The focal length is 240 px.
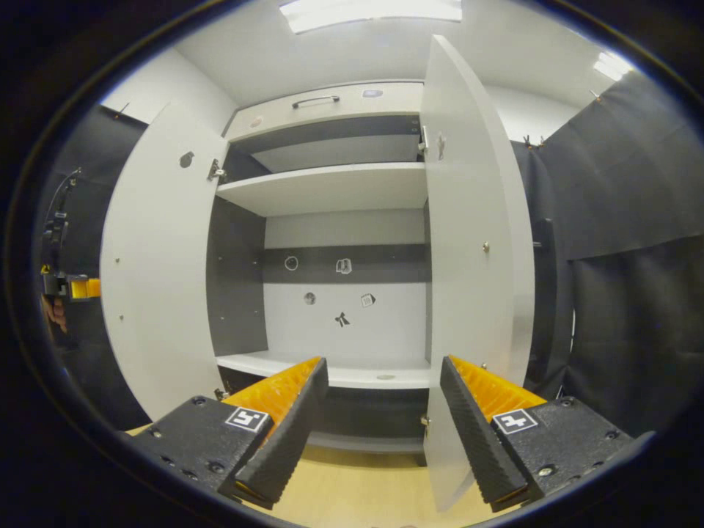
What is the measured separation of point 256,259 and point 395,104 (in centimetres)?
58.7

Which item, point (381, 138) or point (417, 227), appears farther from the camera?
point (417, 227)

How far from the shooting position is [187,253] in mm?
408

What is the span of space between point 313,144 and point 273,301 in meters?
0.514

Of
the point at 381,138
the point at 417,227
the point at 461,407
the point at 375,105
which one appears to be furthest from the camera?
the point at 417,227

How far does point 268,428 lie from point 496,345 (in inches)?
5.29

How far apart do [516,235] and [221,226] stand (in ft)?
1.929

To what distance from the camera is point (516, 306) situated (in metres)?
0.100

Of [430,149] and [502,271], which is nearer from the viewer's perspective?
[502,271]

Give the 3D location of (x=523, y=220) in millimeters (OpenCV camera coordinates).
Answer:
(93, -28, 102)

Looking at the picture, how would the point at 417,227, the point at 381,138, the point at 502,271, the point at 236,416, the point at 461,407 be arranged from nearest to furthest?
1. the point at 236,416
2. the point at 461,407
3. the point at 502,271
4. the point at 381,138
5. the point at 417,227

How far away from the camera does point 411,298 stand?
0.593 meters

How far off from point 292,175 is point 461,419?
470mm

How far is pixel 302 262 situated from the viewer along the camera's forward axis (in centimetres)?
67.5

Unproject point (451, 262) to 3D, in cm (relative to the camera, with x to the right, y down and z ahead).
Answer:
(10.5, -0.2, 23.3)

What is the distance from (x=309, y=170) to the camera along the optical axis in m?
0.420

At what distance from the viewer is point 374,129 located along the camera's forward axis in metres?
0.459

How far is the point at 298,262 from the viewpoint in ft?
2.222

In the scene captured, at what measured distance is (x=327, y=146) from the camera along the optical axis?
0.536 metres

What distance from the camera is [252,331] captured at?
2.009 feet

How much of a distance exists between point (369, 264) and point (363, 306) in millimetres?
129

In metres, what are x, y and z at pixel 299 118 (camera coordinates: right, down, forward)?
(-0.134, -0.376, 0.433)

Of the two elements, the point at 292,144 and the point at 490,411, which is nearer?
the point at 490,411
